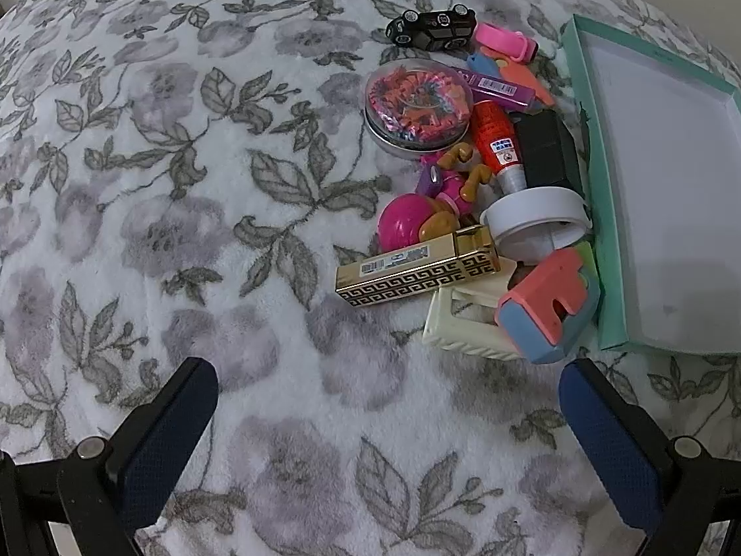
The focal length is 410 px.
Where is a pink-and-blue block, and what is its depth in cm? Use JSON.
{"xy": [546, 310], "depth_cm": 17.0}
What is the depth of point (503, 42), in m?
0.264
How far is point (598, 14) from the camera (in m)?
0.358
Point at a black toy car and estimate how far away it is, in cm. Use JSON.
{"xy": [433, 27], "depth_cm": 27.5}
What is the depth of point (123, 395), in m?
0.180
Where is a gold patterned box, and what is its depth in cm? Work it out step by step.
Location: (418, 276)
Endpoints: (336, 290), (495, 247)
Span in the image = √((495 - 336)² + (290 - 247)²) = 165 px
Actual span ≈ 8.0 cm
Distance from the camera = focal length × actual span / span in the image = 410 × 8.0 / 165 = 19.9 cm
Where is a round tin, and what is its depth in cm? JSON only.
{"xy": [418, 107], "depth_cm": 24.2}
